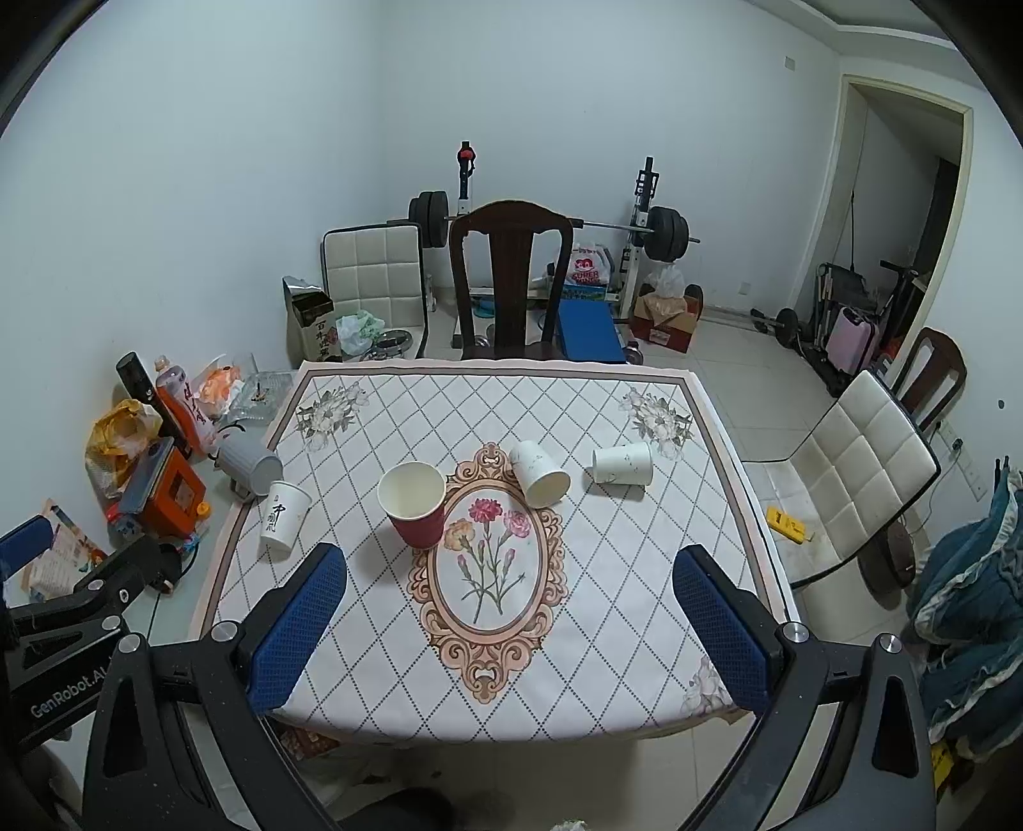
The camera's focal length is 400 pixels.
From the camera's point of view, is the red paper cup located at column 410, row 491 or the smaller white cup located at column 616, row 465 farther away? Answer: smaller white cup
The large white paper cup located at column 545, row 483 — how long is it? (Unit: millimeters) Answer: 106
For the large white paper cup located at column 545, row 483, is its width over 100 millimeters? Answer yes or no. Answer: No.
